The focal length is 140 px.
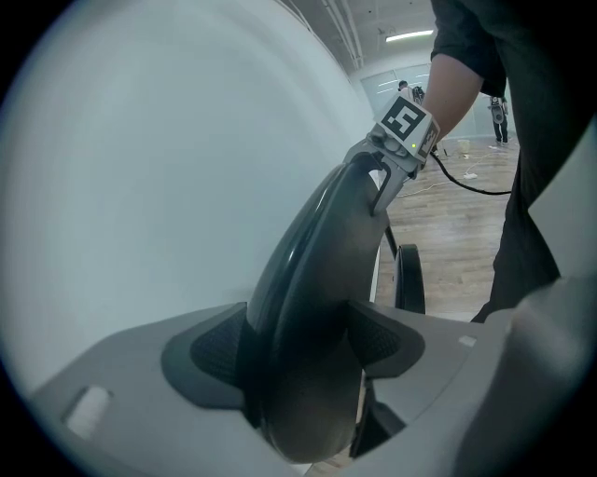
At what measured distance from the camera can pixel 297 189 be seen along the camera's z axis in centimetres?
24.1

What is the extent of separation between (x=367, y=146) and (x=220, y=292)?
0.316 meters

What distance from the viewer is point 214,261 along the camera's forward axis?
133 millimetres

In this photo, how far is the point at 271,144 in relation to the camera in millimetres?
198

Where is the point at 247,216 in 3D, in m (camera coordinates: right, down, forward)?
(-0.061, -0.022, 0.167)

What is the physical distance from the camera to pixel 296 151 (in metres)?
0.243

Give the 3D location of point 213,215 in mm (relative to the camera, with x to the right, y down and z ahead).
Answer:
(-88, -20, 134)

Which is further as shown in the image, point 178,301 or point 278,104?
point 278,104

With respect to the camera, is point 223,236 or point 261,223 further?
point 261,223

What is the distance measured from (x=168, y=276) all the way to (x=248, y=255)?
0.090 metres

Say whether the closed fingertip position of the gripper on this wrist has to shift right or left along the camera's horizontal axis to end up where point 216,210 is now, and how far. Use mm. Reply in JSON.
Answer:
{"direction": "left", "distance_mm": 93}

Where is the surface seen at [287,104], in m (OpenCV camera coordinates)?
(-0.019, -0.262, 0.225)

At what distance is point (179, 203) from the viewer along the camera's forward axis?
109mm

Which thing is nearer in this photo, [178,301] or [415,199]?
[178,301]

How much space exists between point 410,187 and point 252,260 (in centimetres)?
229.1

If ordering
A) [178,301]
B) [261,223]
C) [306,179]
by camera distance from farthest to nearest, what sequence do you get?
1. [306,179]
2. [261,223]
3. [178,301]

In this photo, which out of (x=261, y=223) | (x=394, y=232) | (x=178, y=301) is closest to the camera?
(x=178, y=301)

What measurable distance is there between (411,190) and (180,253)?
7.503 ft

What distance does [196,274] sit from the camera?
118 millimetres

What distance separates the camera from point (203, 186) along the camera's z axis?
0.126 m

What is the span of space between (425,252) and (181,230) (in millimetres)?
1370

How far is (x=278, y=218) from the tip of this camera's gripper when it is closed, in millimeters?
129

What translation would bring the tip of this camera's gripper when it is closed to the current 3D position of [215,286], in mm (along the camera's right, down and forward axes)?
(-94, 2, 22)

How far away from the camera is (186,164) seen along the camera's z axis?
0.364 feet

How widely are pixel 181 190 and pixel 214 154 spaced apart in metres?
0.056

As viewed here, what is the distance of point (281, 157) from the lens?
0.213 meters
